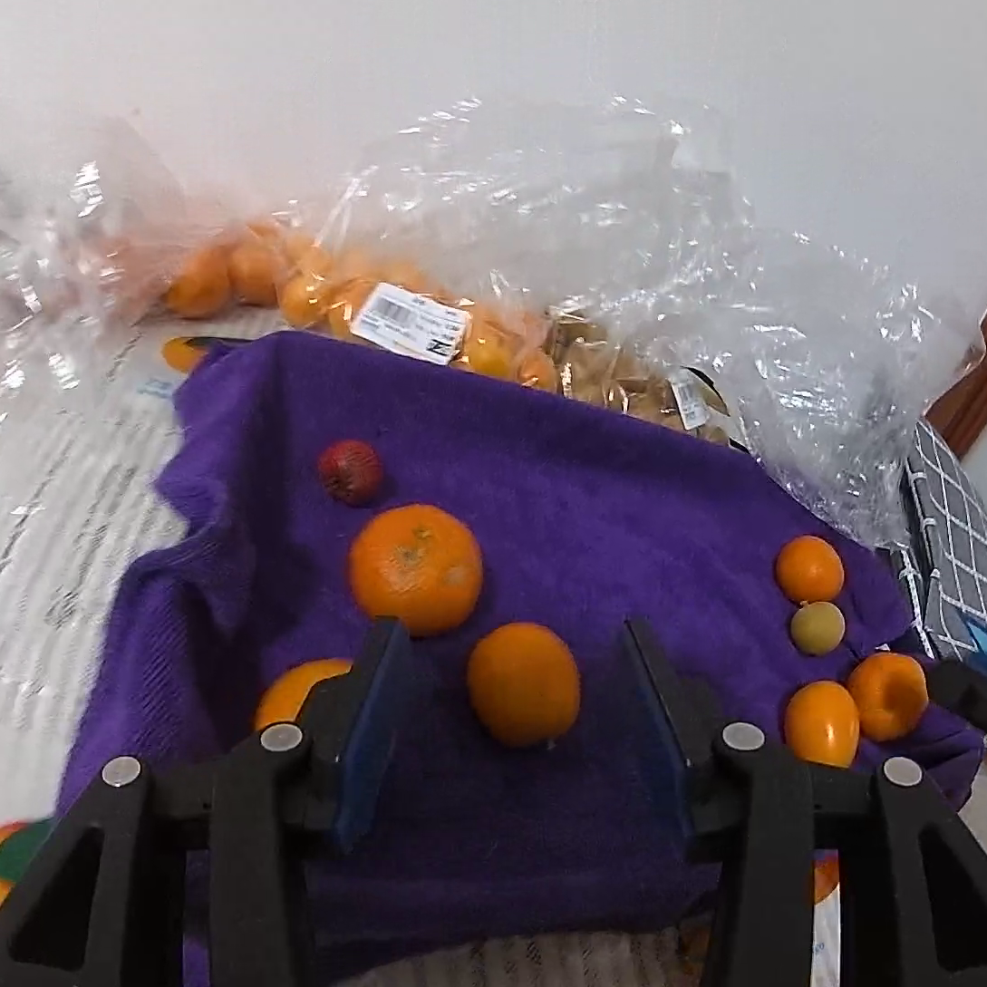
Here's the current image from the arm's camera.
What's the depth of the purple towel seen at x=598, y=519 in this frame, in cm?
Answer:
Depth: 25.7 centimeters.
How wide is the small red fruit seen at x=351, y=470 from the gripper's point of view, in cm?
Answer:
Around 2.2 centimeters, I'd say.
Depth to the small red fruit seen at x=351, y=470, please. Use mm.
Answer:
It's about 194 millimeters away.
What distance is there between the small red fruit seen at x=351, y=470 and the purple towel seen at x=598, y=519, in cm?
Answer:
About 11.8 centimeters.
